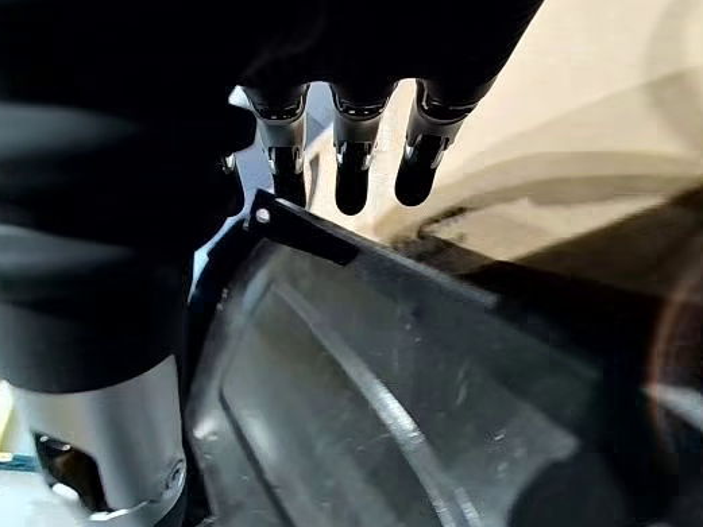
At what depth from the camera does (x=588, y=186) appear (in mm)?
131

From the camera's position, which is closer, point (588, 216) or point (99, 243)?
point (99, 243)

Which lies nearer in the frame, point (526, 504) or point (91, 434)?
point (91, 434)

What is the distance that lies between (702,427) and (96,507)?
0.126 meters

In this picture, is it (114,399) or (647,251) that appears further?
(647,251)

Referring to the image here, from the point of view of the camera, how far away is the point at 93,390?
0.220 ft

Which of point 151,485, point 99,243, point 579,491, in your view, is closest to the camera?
point 99,243

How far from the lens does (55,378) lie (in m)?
0.061

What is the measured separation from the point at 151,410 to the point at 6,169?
0.047m

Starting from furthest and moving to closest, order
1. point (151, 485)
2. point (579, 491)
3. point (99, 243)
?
point (579, 491), point (151, 485), point (99, 243)

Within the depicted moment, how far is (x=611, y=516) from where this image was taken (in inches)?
3.92

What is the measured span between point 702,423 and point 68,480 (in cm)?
12.7

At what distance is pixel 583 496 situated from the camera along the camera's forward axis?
0.346ft

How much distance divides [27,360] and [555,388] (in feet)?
0.392

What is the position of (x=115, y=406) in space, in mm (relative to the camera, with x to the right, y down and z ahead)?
(-40, 24, 70)

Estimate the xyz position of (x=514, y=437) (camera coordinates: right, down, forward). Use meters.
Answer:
(0.046, 0.049, 0.120)

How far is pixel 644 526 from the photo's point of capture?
9.4cm

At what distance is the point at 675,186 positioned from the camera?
11.3 cm

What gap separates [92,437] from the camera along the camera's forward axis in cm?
7.1

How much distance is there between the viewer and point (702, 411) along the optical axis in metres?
0.094

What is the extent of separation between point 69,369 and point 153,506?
45 mm

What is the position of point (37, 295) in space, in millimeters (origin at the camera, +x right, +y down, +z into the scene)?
(-40, 4, 52)
